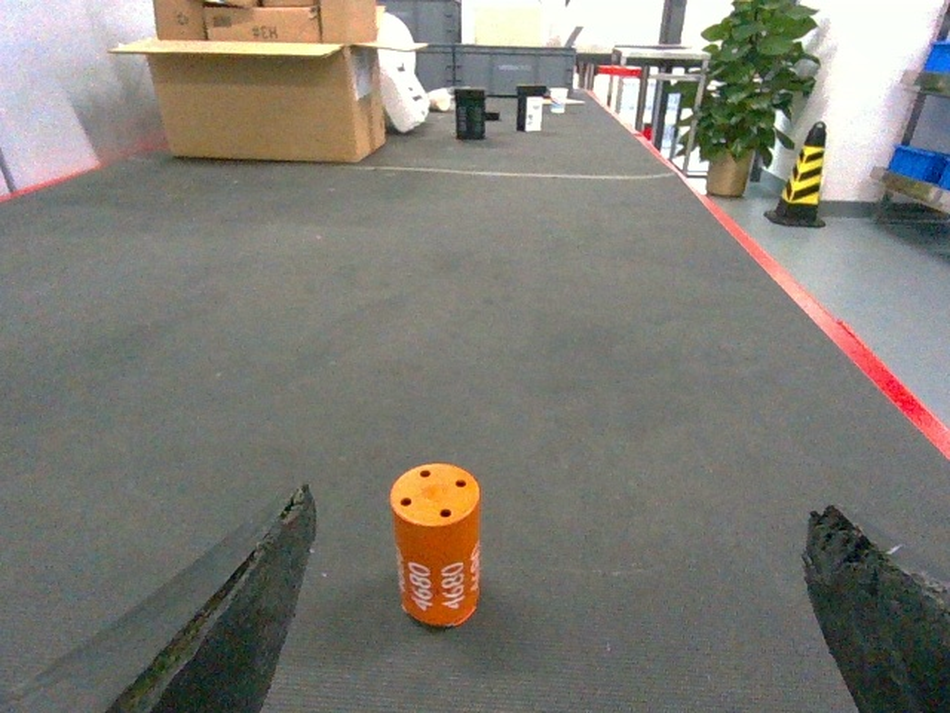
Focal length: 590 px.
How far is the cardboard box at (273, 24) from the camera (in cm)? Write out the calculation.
Actual span ≈ 26.0 cm
Opposite edges: (205, 23), (319, 25)
Span in pixels = √((319 - 205)² + (25 - 23)²) = 114 px
Depth = focal length × actual span / span in pixels = 590 × 26.0 / 114 = 134.6 cm
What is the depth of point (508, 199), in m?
1.142
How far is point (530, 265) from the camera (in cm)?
84.0
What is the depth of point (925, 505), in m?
0.418
